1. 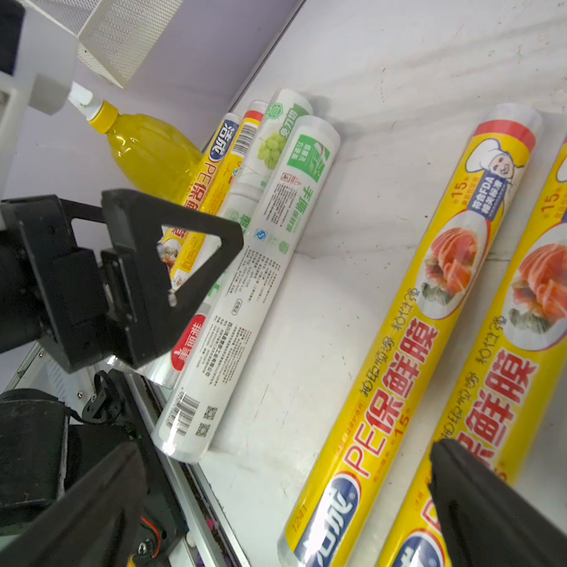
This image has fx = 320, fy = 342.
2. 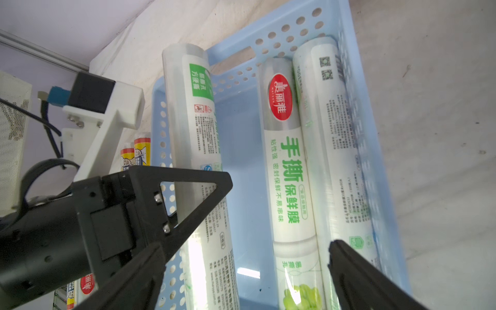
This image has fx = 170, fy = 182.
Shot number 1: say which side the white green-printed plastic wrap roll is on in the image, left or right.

left

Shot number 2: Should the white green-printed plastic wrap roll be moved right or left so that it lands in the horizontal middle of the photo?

left

